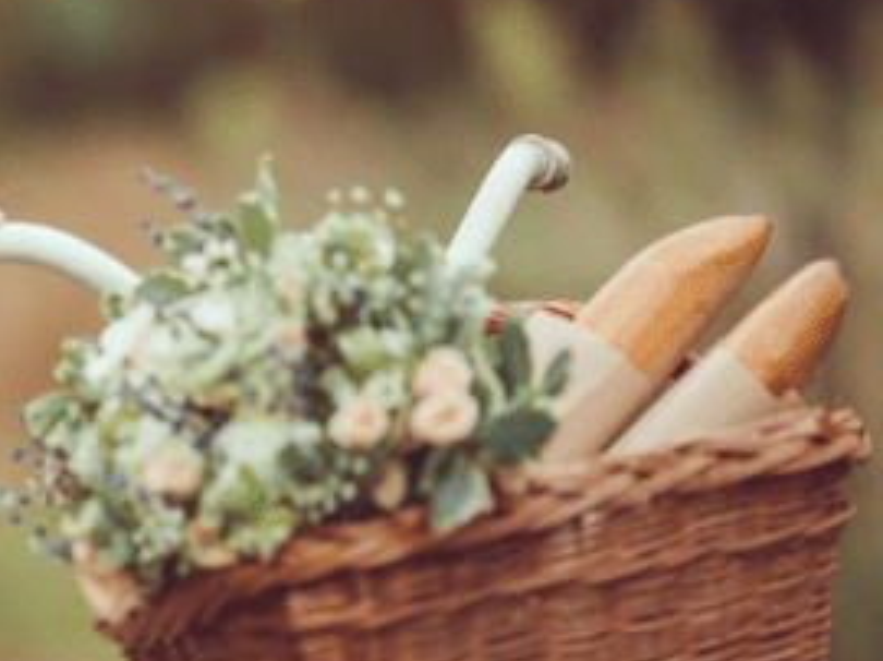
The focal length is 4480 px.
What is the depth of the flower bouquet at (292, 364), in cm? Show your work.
Edges: (74, 567), (492, 270)
Real span ≈ 24.8 cm
Apparent span = √((492 − 74)² + (567 − 270)²) = 513 px
Distance from the camera = focal length × real span ÷ apparent span = 4480 × 24.8 ÷ 513 = 216.6 cm
